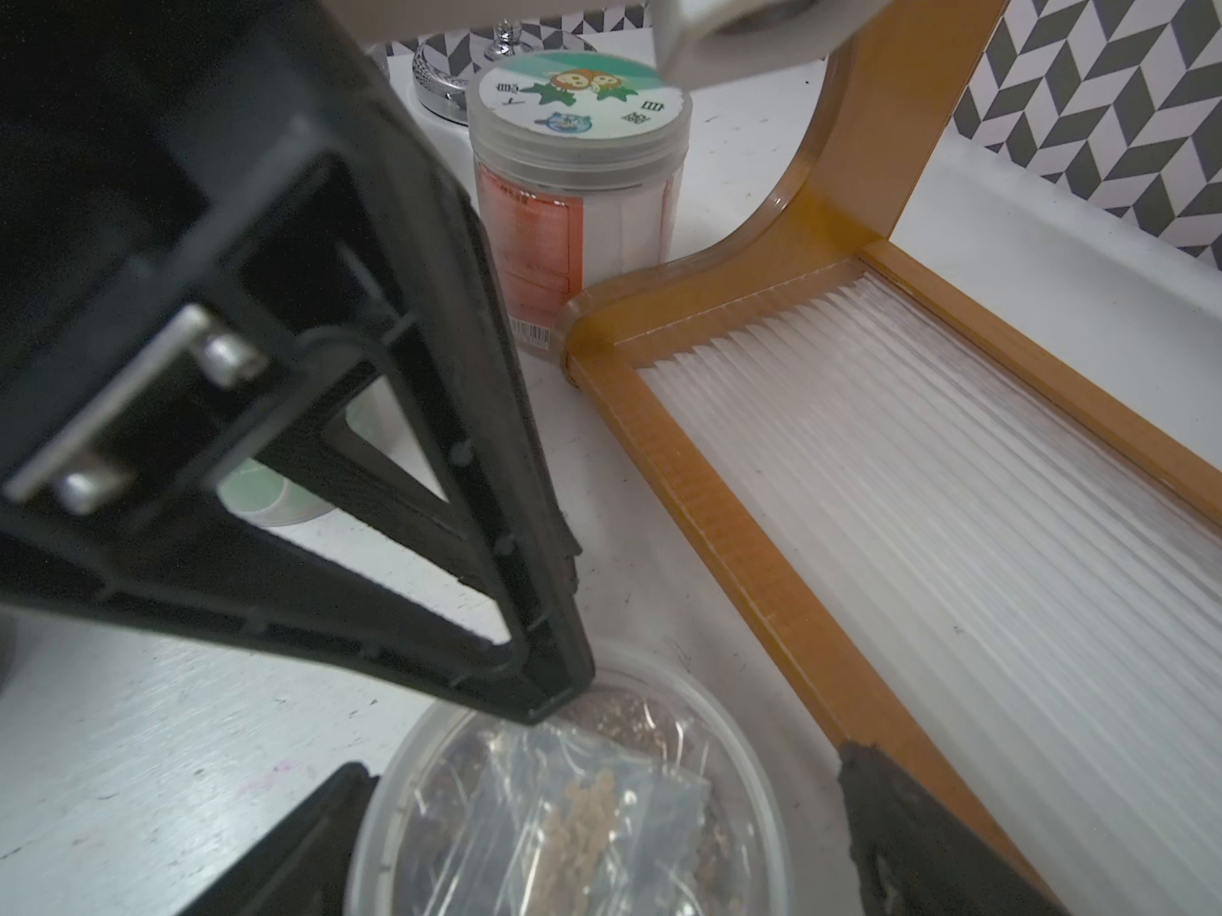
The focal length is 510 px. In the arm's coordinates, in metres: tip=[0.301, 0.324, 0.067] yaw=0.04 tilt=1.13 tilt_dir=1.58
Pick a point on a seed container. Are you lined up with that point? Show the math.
Seed container: at (567, 831)
Where the gripper would land if lowered vertically: (594, 773)
Gap right in the picture ≈ -0.005 m
Gap up in the picture ≈ -0.009 m
Picture right, in the arm's axes = (cos(yaw), sin(yaw)) = (cos(0.04), sin(0.04)) = (0.999, 0.040)
Picture up, in the arm's axes = (-sin(yaw), cos(yaw)) = (-0.040, 0.999)
Move = gap right × picture right + gap up × picture up = -0.005 × (0.999, 0.040) + (-0.009) × (-0.040, 0.999) = (-0.005, -0.009) m
Goal = tip + move = (0.301, 0.324) + (-0.005, -0.009) = (0.296, 0.315) m
Length of the move = √((-0.005)² + (-0.009)²) = 0.010 m
Lined up (within 0.02 m)? 0.010 < 0.02, so yes
